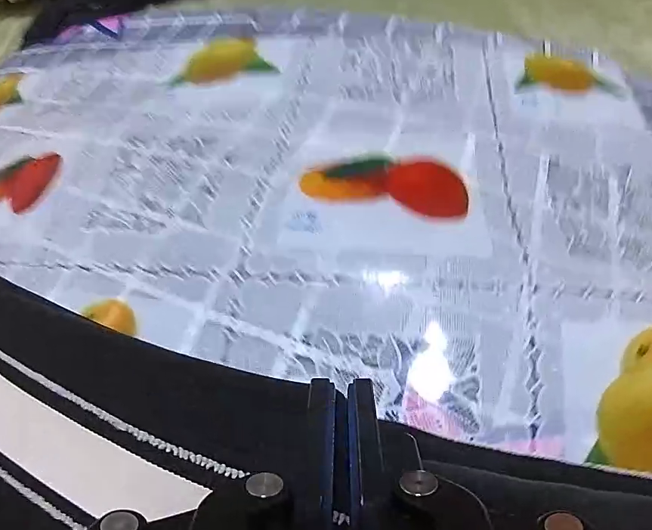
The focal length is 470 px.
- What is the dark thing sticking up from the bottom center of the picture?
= The jaws of a gripper
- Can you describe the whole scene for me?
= A shiny, pale covering printed with colorful fruit and lace-like patterns is spread across a surface, with bright light reflecting off it. In front of it lies black fabric with white trim and a white section, and the dark jaws of a gripper reach in from the bottom edge. A greenish-yellow surface shows along the top.
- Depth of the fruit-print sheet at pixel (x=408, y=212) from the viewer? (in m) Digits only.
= 0.215
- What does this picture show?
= It shows a gripper's dark jaws over black and white fabric, with a glossy fruit-patterned covering spread out beyond it.
